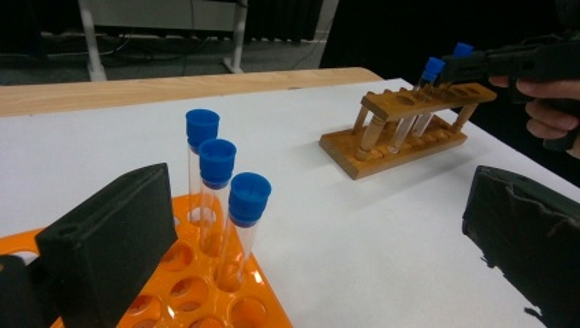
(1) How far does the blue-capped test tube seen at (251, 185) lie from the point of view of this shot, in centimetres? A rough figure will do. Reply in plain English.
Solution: The blue-capped test tube seen at (251, 185) appears at a camera distance of 12 cm.
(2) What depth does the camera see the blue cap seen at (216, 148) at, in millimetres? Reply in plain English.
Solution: Measured from the camera, the blue cap seen at (216, 148) is 135 mm away.
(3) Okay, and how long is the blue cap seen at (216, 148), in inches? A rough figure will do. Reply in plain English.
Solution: In real life, the blue cap seen at (216, 148) is about 1 in long.
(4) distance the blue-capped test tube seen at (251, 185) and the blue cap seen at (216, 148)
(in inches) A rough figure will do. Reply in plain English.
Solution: In the real scene, the blue-capped test tube seen at (251, 185) and the blue cap seen at (216, 148) are separated by 1 in, point to point.
